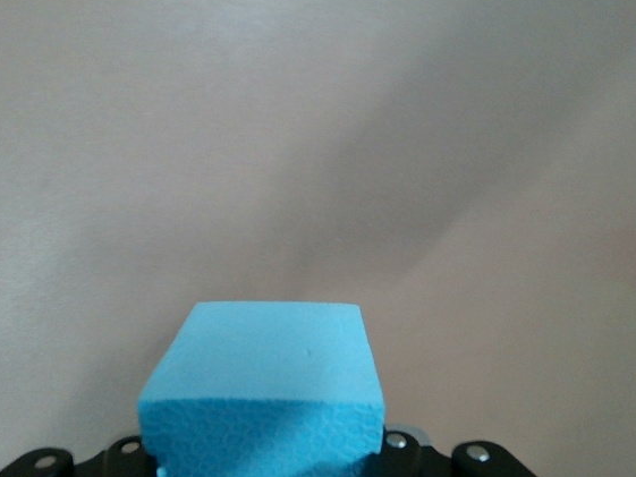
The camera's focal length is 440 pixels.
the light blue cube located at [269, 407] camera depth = 10 centimeters
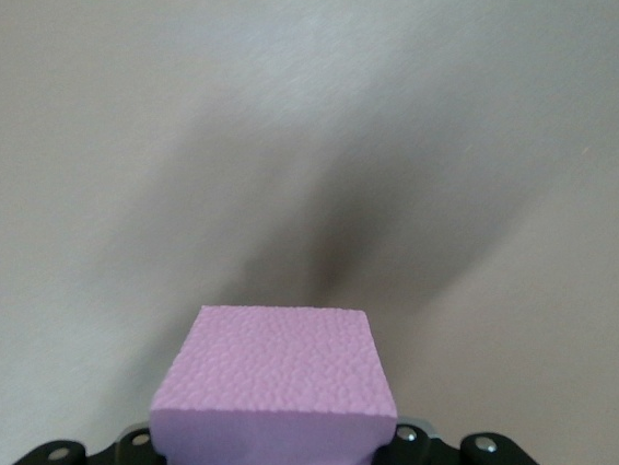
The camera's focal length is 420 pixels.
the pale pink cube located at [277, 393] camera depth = 11 centimeters
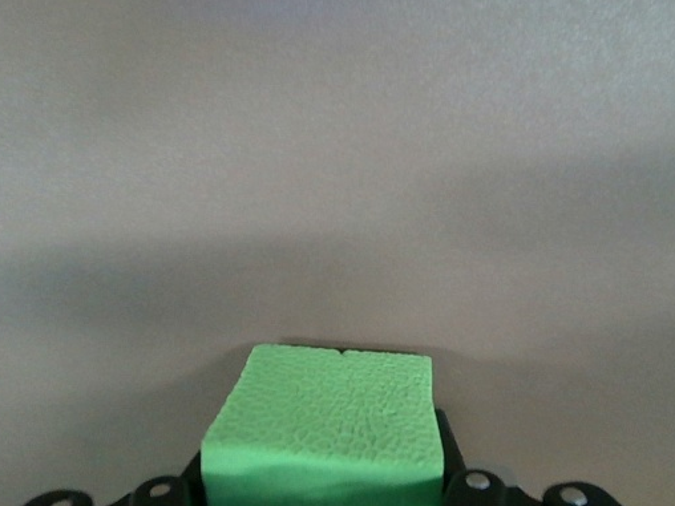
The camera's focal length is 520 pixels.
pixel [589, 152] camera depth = 16 centimeters
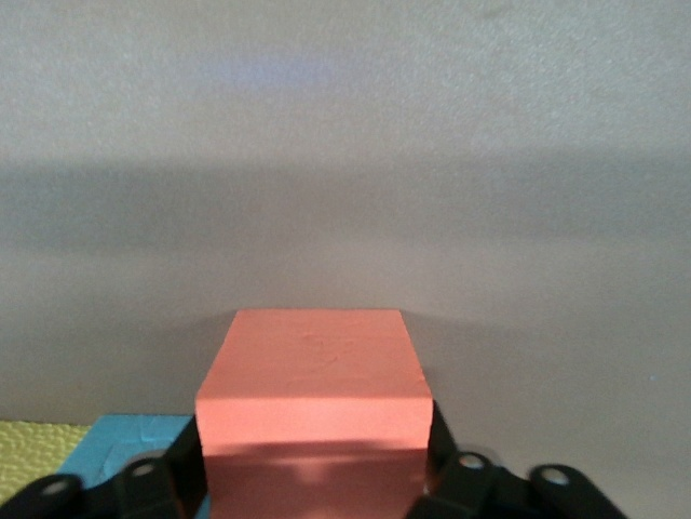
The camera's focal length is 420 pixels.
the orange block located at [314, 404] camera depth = 11 centimeters
